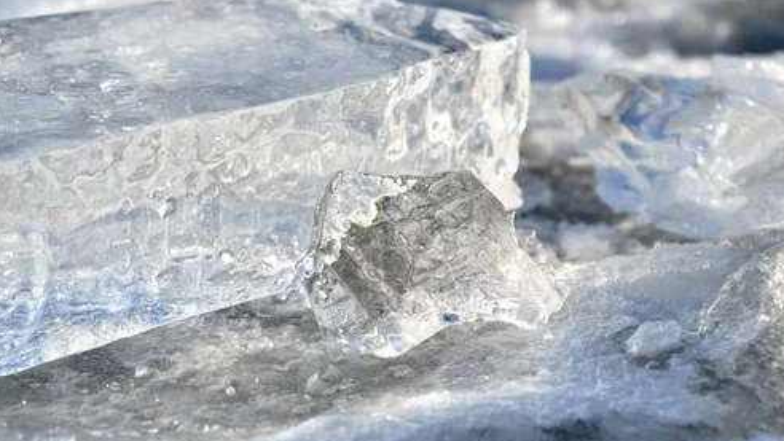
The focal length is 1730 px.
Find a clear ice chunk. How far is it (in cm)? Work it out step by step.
Pixel: (419, 261)
Opposite edges: (311, 255), (547, 271)
Size in pixels = sqrt((547 - 311)**2 + (271 - 255)**2) = 237 px
Physical size ~ 12.0 cm
Distance = focal length * physical size / size in pixels = 1730 * 12.0 / 237 = 87.6 cm
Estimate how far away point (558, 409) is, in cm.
81.3
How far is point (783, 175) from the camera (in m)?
0.988
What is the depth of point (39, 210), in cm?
84.8
